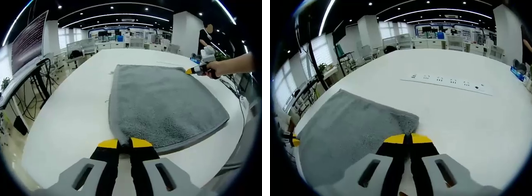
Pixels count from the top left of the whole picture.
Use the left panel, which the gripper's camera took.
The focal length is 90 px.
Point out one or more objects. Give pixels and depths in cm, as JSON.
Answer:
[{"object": "grey towel", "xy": [164, 102], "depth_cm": 18.1}, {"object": "white table", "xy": [69, 110], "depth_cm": 16.7}]

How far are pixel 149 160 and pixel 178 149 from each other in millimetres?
80

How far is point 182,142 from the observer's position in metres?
0.108

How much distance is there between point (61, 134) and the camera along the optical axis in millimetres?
118

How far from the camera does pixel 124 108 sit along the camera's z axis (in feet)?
0.541

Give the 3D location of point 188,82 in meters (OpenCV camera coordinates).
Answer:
(0.238, -0.068, 0.277)

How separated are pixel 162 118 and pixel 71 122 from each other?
6.99 inches

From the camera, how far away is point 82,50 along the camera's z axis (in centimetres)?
197.3

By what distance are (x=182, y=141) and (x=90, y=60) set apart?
62.2 cm

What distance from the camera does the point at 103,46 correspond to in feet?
7.418

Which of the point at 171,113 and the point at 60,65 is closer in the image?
the point at 171,113

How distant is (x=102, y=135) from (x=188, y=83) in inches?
12.91

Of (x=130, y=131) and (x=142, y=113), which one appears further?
(x=142, y=113)

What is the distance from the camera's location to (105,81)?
0.263 meters

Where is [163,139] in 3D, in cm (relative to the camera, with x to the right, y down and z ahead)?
(5.4, 6.2, 11.6)

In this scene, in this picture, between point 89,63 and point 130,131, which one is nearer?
point 130,131

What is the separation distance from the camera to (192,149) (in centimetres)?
10.2

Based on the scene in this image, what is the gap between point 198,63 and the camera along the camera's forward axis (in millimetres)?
730
